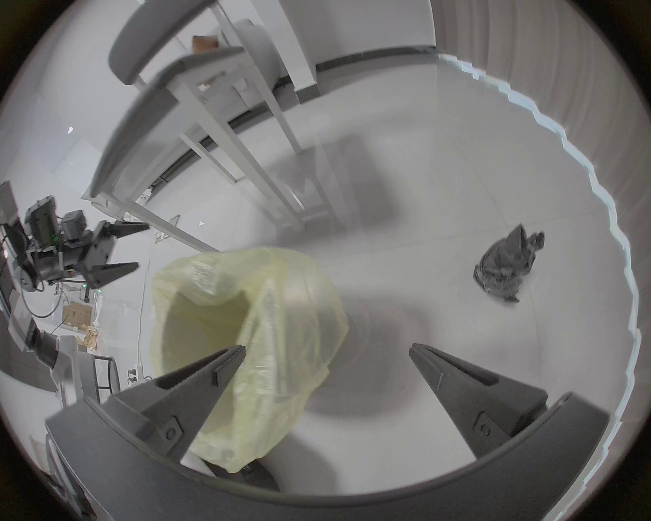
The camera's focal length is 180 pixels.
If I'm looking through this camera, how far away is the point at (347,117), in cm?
64 cm
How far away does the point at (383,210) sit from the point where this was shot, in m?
0.42 m
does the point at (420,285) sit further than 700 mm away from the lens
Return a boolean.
false
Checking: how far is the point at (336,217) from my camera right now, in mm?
460 mm
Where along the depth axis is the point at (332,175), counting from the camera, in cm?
52 cm
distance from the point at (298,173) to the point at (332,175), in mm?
134 mm
